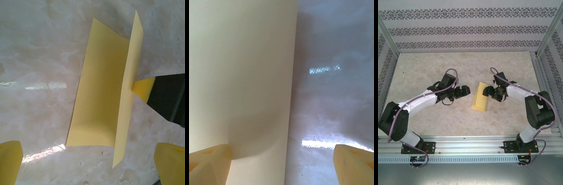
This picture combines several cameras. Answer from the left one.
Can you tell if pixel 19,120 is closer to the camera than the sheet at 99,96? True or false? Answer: True
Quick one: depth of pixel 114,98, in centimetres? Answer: Approximately 26.9 centimetres
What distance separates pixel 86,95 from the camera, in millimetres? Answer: Approximately 228 millimetres
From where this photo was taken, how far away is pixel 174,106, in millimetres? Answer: Approximately 167 millimetres
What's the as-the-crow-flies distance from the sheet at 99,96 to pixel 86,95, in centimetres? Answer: Approximately 2.7 centimetres
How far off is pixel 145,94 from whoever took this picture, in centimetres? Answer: Approximately 18.4 centimetres
